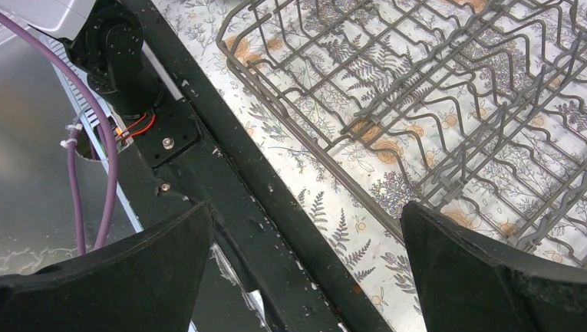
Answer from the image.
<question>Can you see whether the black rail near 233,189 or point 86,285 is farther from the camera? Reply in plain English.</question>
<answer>It would be the black rail near 233,189.</answer>
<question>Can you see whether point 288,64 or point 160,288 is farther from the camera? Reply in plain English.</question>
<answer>It would be point 288,64.</answer>
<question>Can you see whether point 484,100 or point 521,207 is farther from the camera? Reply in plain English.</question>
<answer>It would be point 484,100.</answer>
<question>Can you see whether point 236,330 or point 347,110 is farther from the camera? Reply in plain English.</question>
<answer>It would be point 347,110.</answer>
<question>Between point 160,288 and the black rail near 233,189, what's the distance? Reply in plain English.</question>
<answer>About 0.283 m.</answer>
